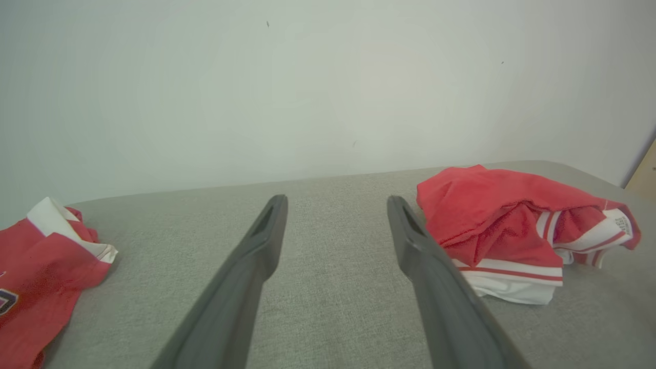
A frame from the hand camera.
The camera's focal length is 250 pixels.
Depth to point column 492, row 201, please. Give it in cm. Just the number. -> 19.7
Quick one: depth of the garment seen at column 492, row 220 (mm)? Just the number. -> 192
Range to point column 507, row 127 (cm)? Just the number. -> 68.0
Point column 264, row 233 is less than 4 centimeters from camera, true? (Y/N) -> N
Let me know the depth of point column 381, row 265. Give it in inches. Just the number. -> 9.6
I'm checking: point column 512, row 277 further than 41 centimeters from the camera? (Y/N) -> N
